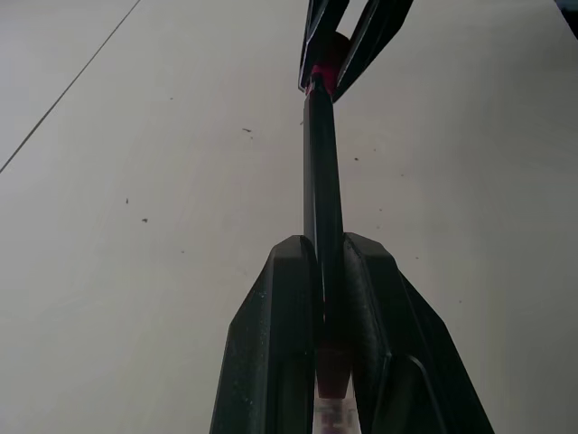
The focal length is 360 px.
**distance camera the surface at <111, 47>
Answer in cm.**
29.1 centimeters

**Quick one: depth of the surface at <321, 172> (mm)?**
103 millimeters

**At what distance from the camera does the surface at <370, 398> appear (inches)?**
2.6 inches

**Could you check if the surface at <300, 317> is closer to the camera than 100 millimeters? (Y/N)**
Y

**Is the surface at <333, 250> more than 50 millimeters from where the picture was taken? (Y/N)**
Y

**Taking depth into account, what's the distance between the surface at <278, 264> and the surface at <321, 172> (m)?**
0.039 meters

